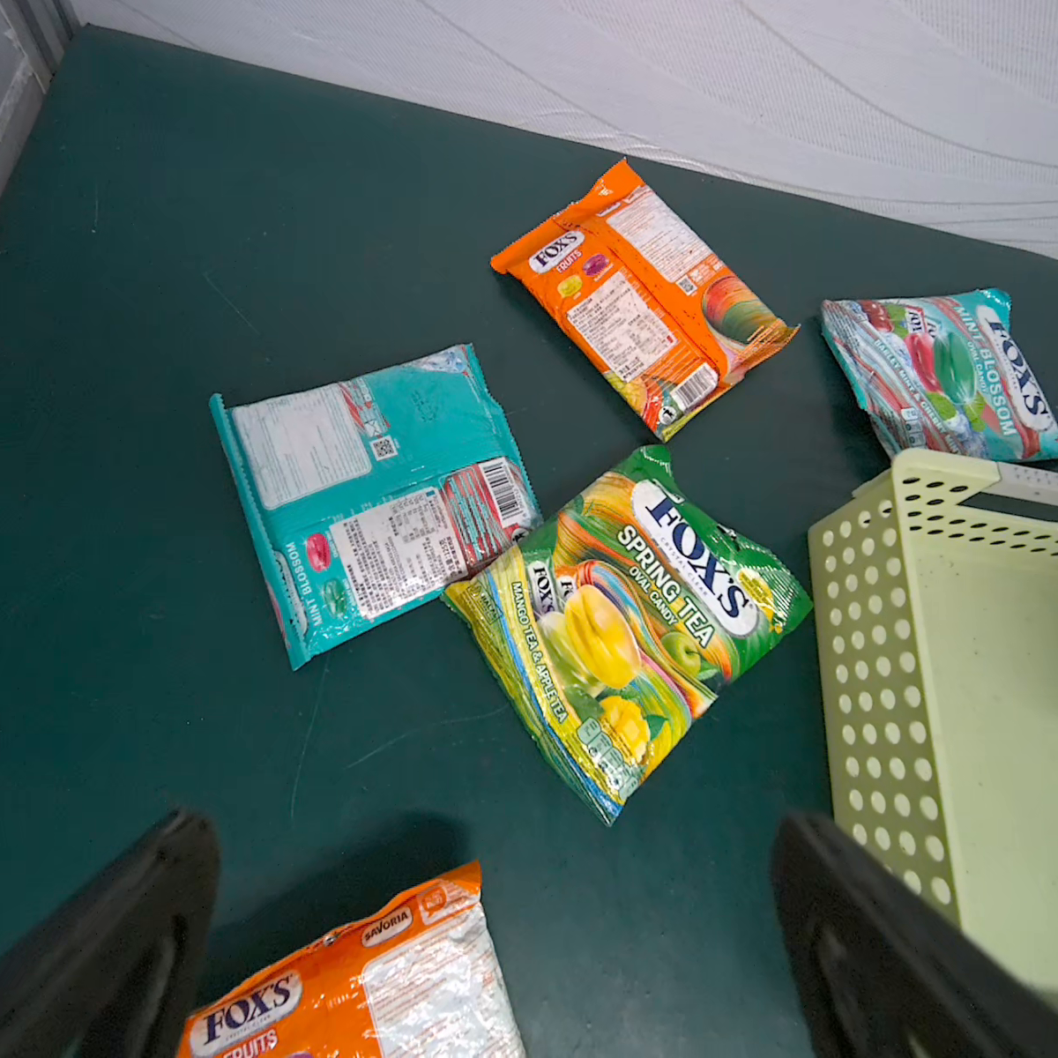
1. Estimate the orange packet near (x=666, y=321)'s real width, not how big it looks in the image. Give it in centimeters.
Roughly 16.1cm
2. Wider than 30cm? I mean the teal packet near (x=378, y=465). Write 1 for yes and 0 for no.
0
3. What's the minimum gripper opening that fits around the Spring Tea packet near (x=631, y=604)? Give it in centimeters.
Roughly 15.1cm
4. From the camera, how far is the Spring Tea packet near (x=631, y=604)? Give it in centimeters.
Roughly 31.7cm
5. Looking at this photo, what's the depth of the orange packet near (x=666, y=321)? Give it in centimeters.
Roughly 38.2cm
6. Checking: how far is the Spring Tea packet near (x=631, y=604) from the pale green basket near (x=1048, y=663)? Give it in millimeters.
Roughly 270mm
